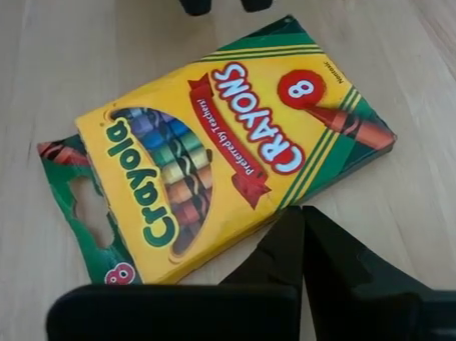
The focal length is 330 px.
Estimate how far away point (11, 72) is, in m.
0.168
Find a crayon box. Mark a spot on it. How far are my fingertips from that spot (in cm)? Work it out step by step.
Where the fingertips would meet: pixel (297, 220), depth ≈ 11.0 cm
Crayon box: pixel (235, 136), depth ≈ 12.5 cm
Forward = object depth - fingertip depth = 12.5 - 11.0 = 1.5 cm
Right of the fingertips ≈ -2.3 cm
Down from the fingertips ≈ -3.0 cm
Distance = √(forward² + right² + down²) = √(1.5² + (-2.3)² + (-3.0)²) = 4.1 cm
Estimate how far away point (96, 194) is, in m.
0.128
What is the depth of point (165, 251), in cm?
11.1
